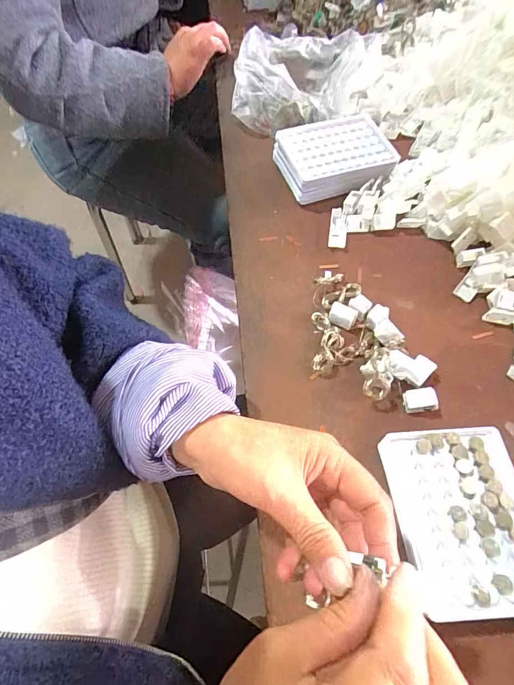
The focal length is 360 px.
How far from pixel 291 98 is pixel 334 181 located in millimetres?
149

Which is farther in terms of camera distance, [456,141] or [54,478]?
[456,141]

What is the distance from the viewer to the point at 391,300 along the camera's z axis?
414mm

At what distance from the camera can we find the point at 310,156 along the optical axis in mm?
477

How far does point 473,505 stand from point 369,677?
0.647ft

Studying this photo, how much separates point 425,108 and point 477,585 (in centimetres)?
59.3

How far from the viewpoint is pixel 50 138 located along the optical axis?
729mm

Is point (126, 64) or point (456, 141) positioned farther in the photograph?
point (126, 64)

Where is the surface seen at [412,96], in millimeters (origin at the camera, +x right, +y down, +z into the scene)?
(216, -343, 560)

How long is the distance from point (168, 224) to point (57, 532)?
72.2cm

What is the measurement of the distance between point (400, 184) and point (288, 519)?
1.405 ft

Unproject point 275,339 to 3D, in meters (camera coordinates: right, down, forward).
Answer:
(0.017, 0.001, 0.388)

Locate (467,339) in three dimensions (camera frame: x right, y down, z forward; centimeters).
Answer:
(21.6, 0.1, 39.3)

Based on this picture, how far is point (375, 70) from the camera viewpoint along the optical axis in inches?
22.10

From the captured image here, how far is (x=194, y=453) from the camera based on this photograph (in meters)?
0.234

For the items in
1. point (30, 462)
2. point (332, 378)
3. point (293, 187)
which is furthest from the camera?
point (293, 187)

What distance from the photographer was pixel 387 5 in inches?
24.63

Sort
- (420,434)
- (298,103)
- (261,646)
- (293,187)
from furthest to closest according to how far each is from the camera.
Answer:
(298,103), (293,187), (420,434), (261,646)

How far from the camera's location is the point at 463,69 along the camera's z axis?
1.800 feet

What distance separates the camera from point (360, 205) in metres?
0.468

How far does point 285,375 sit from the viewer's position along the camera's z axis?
1.187ft

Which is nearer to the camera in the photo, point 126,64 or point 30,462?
point 30,462

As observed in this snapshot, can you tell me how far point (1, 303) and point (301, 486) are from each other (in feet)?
0.681
